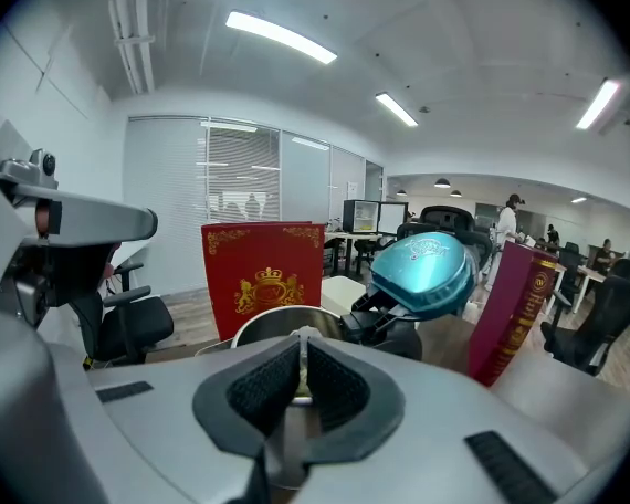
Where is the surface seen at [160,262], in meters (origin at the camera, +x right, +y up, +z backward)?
(-1.991, -0.125, -1.674)

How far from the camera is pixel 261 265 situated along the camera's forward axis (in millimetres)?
223

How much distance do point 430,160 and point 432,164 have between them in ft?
0.334

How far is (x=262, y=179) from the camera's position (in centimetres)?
234.0

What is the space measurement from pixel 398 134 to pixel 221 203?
4660 mm

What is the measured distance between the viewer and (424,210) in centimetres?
86.6

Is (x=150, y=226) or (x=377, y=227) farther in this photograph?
(x=377, y=227)

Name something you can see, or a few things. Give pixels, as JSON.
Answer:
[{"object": "tea bag", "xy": [302, 378]}]

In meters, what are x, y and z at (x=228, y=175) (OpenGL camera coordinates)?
(-1.178, 1.067, -2.020)

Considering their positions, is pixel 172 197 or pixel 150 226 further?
pixel 172 197

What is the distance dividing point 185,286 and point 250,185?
173.2cm

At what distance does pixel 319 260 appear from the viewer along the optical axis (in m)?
0.254

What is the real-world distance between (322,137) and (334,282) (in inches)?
127.19

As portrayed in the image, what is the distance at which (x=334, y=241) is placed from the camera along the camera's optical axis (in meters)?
2.978

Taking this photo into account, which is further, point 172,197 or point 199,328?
point 172,197

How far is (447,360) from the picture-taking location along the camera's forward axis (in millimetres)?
279

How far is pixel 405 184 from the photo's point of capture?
15.227 ft

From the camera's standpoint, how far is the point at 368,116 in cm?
321.3
